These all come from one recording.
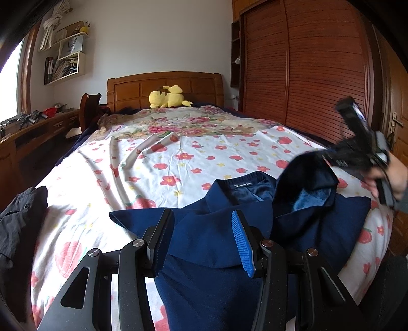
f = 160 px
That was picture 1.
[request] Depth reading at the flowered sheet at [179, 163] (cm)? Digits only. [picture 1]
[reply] 52
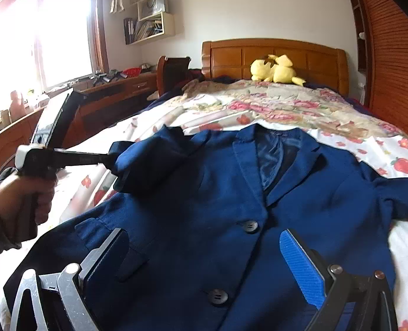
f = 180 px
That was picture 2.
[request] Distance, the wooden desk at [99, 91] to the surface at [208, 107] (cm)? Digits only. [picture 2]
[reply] 91
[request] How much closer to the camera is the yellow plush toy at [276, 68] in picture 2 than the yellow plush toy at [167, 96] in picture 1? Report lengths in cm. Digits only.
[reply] 43
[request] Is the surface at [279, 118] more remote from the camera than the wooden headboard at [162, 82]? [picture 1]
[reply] No
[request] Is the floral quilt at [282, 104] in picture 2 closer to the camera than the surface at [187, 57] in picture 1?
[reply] Yes
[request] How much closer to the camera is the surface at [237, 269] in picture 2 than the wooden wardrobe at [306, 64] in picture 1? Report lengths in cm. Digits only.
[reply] 63
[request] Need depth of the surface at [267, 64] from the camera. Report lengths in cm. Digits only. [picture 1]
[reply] 122
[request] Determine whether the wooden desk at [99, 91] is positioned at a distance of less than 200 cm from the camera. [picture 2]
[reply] Yes
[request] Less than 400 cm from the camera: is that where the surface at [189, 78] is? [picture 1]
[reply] Yes
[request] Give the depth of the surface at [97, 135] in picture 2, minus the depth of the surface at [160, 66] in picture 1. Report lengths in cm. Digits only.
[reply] -95
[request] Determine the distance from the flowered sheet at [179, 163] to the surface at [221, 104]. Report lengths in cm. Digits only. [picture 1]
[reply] 184
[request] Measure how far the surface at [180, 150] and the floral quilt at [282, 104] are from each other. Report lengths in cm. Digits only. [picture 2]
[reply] 83
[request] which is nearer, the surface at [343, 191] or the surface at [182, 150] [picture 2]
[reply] surface at [343, 191]
